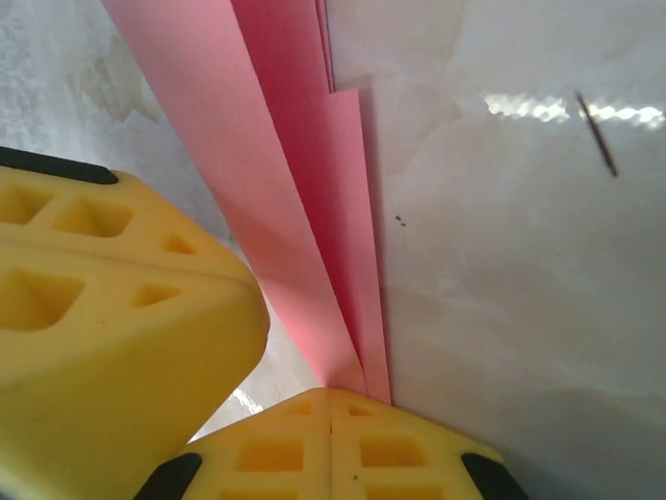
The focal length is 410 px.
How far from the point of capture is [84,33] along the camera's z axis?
139 millimetres

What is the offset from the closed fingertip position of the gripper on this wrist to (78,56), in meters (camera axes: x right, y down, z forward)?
(-0.094, -0.107, 0.054)

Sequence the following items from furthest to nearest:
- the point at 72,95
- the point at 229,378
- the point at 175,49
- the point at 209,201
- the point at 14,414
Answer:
the point at 72,95, the point at 209,201, the point at 175,49, the point at 229,378, the point at 14,414

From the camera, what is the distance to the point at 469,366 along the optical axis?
0.066m

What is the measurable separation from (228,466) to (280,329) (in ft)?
0.142

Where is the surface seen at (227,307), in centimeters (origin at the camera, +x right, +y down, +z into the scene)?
(-1.6, 0.8, 6.0)

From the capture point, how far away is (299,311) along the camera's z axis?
0.292ft

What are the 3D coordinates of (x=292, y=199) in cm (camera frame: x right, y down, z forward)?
(-0.8, -1.1, 7.9)

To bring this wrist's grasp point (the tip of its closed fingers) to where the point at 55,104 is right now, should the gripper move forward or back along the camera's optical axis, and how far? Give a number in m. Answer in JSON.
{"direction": "forward", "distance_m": 0.087}

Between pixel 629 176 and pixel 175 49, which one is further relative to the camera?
pixel 175 49

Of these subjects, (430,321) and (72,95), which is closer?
(430,321)

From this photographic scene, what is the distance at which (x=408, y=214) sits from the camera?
67 mm

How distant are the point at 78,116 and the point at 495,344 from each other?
17.7 cm

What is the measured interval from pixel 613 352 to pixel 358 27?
59 mm

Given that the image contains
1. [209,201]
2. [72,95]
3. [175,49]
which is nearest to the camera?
[175,49]

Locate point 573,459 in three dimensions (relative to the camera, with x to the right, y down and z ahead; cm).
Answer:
(3.4, 2.9, 5.8)

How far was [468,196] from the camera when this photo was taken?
0.194 ft

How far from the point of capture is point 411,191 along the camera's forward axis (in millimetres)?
65

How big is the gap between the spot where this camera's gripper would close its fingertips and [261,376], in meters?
0.029

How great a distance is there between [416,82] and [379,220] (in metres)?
0.023

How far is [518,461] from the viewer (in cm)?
6.4

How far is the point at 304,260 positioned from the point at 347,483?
0.041 m

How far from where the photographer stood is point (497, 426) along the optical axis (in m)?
0.065

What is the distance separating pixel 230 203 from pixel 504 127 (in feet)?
0.202

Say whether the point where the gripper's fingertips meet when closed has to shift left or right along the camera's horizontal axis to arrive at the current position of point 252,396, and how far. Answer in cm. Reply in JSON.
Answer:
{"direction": "left", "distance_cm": 2.5}

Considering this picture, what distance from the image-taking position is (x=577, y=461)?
0.058m
